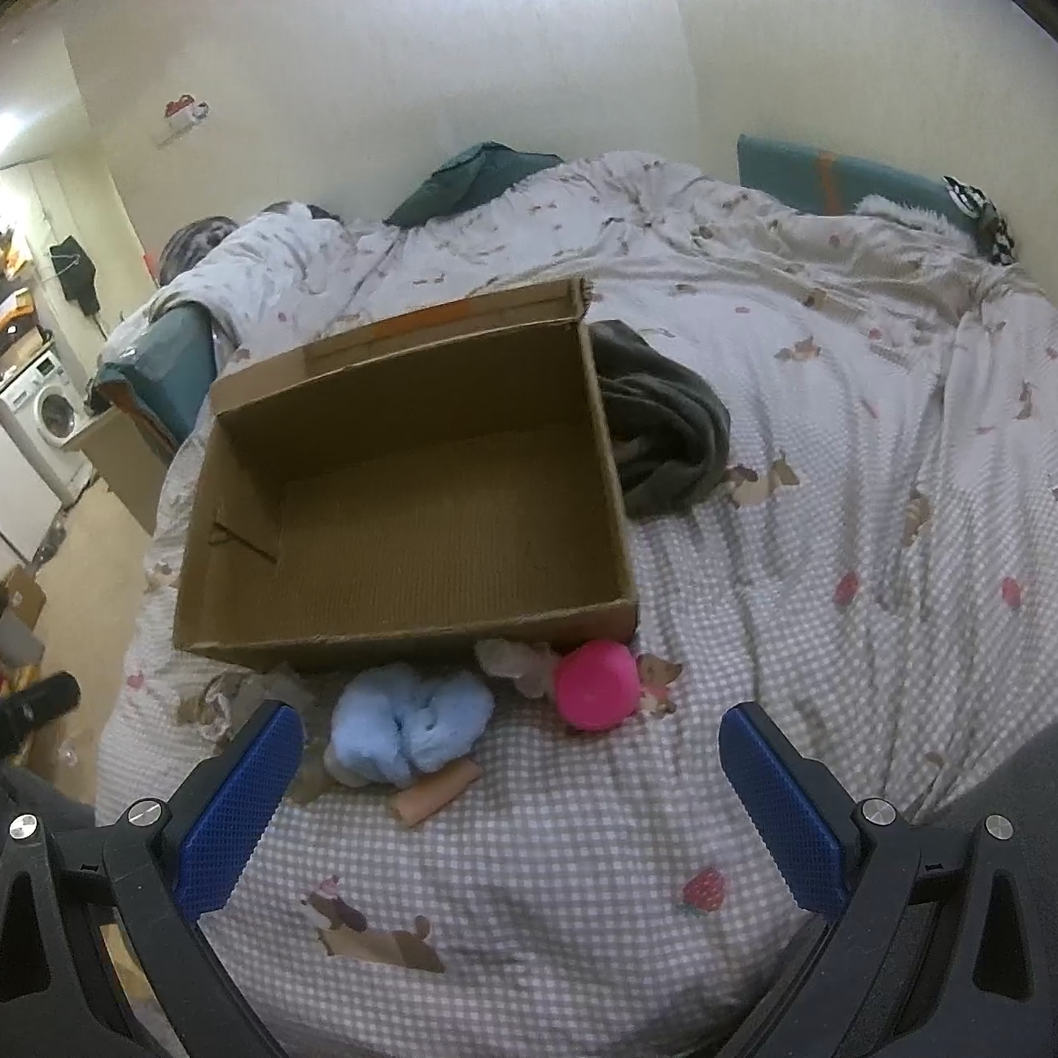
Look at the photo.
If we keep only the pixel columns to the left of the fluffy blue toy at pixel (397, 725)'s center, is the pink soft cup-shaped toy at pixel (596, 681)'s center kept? no
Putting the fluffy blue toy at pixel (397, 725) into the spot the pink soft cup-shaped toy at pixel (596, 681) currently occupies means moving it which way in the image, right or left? right
